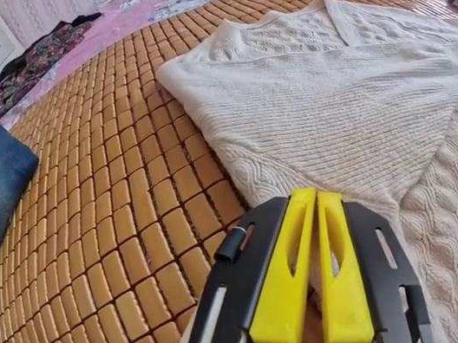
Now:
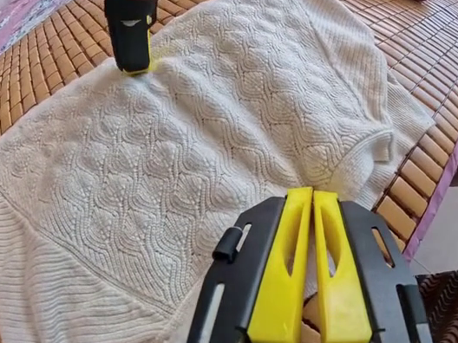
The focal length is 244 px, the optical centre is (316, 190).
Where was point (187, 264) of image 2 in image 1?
out of view
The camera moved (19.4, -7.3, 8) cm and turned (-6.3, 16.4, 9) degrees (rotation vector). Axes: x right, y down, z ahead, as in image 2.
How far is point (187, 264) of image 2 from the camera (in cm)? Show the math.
In image 1: out of view, so can't triangulate
Estimated depth ≈ 16.9 cm
